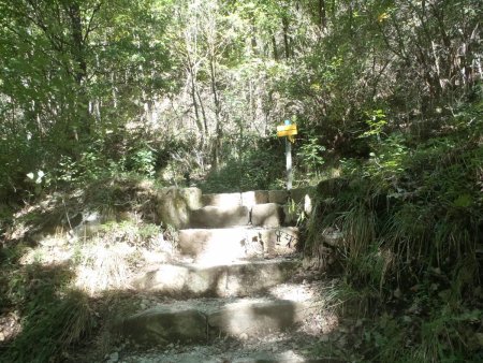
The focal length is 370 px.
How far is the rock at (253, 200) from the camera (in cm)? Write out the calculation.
Edges: (241, 200), (268, 197)
Physical size ~ 38.7 cm
Apparent size = sqrt((268 - 241)**2 + (200 - 197)**2) = 27 px
Depth = focal length * physical size / apparent size = 370 * 38.7 / 27 = 530.3 cm
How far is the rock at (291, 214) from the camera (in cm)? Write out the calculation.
Edges: (290, 204), (290, 226)
Physical size ~ 25.1 cm
Apparent size = 226 - 204 = 22 px
Depth = focal length * physical size / apparent size = 370 * 25.1 / 22 = 422.1 cm
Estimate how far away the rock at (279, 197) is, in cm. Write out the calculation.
Edges: (268, 194), (288, 194)
Physical size ~ 27.5 cm
Apparent size = 288 - 268 = 20 px
Depth = focal length * physical size / apparent size = 370 * 27.5 / 20 = 508.8 cm
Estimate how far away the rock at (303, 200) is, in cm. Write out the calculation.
Edges: (308, 186), (308, 215)
Physical size ~ 32.0 cm
Apparent size = 215 - 186 = 29 px
Depth = focal length * physical size / apparent size = 370 * 32.0 / 29 = 408.3 cm
